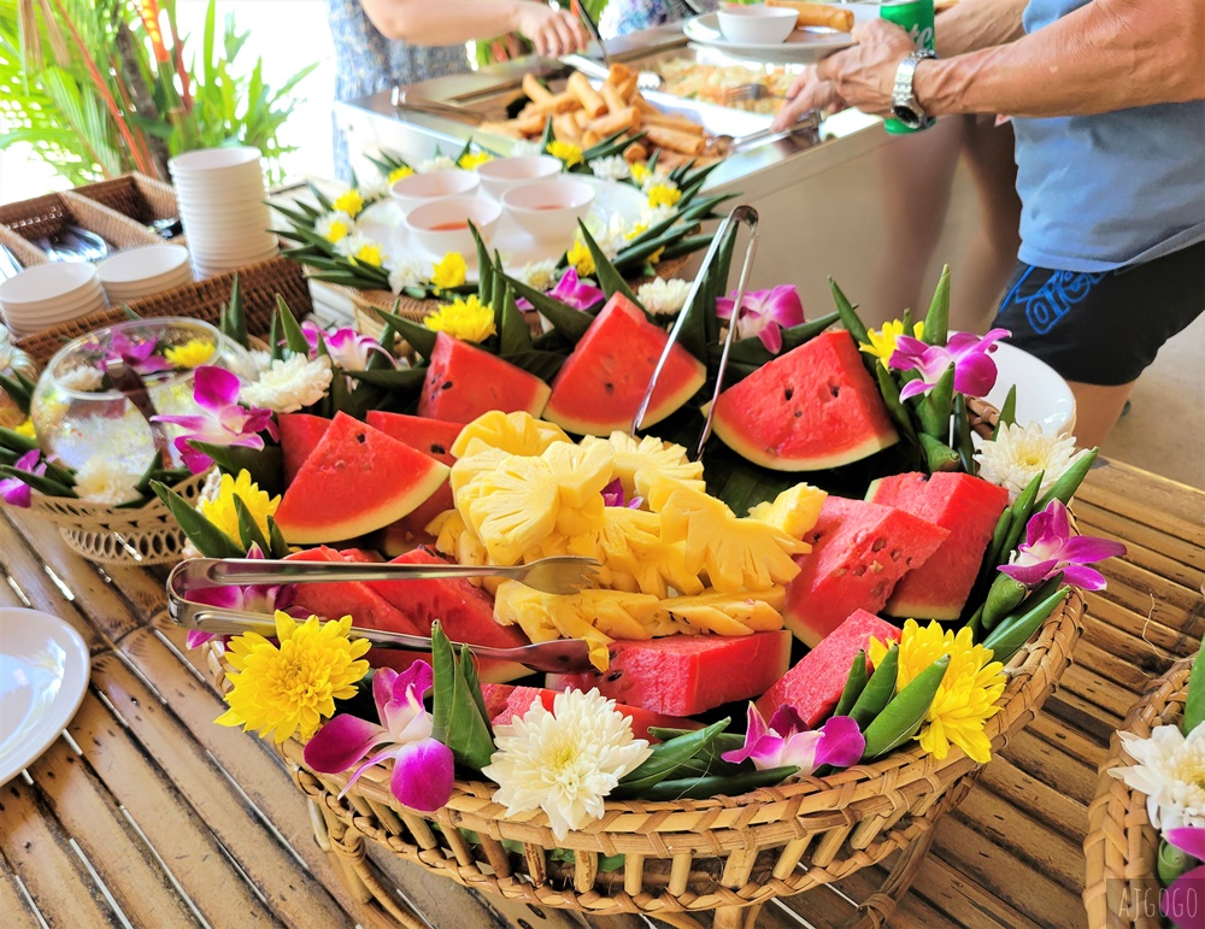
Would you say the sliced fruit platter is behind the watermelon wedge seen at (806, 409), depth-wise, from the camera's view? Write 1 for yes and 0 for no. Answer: 0
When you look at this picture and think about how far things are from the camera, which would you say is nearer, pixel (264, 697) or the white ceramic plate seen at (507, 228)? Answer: Pixel (264, 697)
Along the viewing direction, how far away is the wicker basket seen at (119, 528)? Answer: Around 86.9 cm
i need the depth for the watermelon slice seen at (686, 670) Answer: Around 62.1 cm
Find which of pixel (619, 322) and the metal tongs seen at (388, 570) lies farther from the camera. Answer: Pixel (619, 322)
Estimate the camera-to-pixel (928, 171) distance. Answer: Around 173.6 cm
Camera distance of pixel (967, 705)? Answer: Around 55.7 cm
